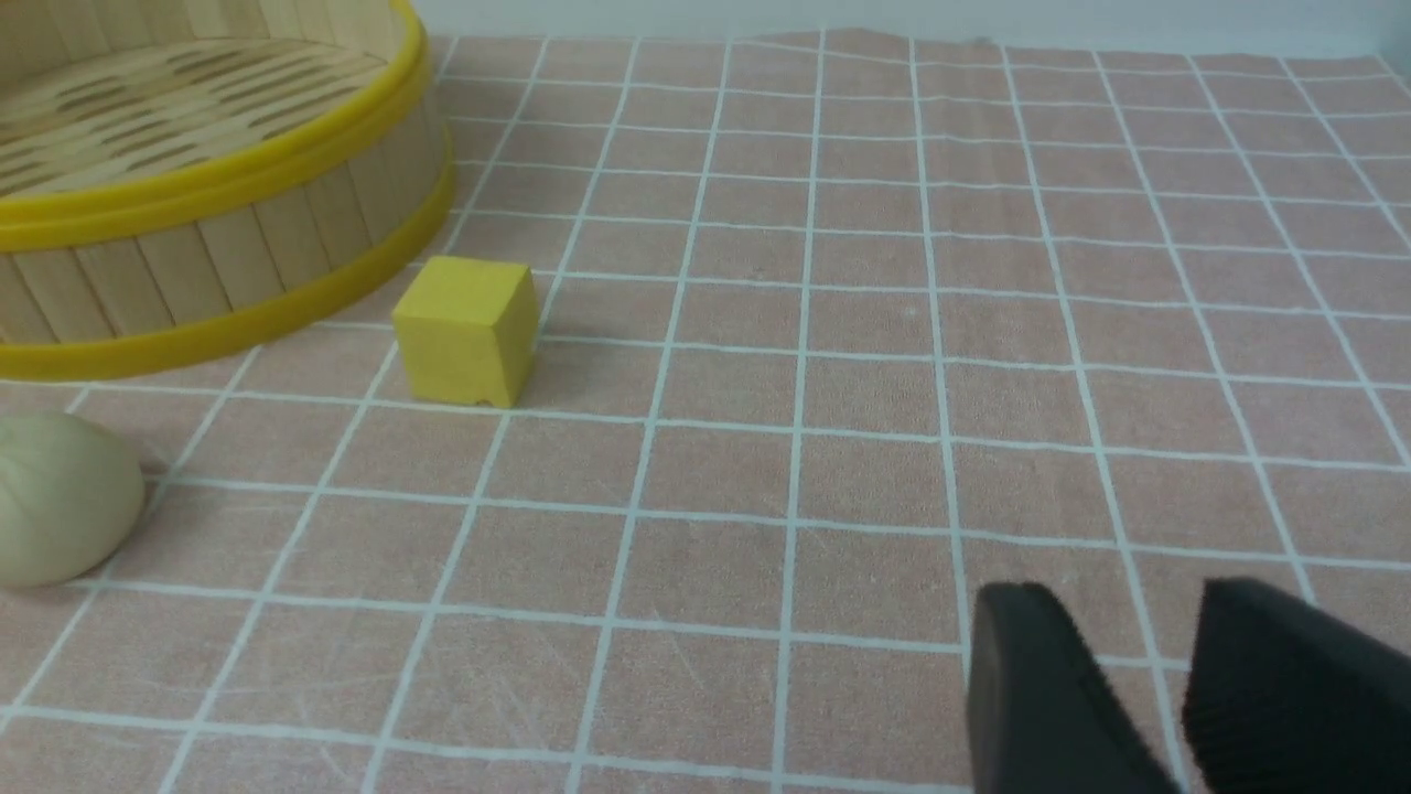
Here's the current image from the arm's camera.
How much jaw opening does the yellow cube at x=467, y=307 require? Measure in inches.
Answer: Roughly 1.8 inches.
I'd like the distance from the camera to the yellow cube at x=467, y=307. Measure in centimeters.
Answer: The yellow cube at x=467, y=307 sits about 31.8 centimeters away.
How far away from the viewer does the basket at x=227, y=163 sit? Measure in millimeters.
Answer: Depth: 325 millimeters.
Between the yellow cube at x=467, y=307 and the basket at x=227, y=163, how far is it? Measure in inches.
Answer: Close to 3.6 inches.
